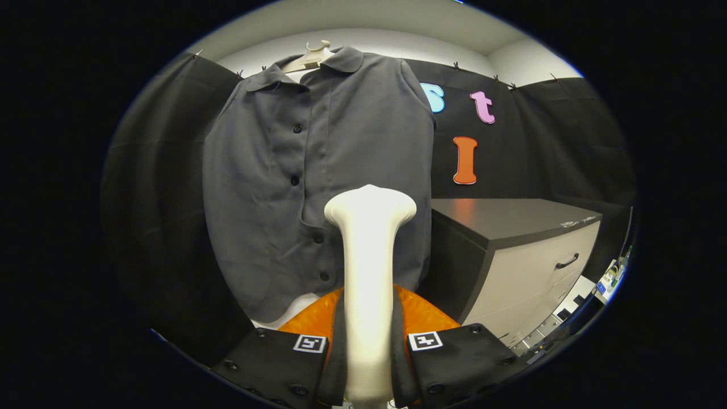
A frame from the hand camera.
What distance is the spot at pixel (271, 258) from the camera at? -> 28.8 centimetres
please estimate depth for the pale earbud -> I don't see the pale earbud anywhere in the frame.
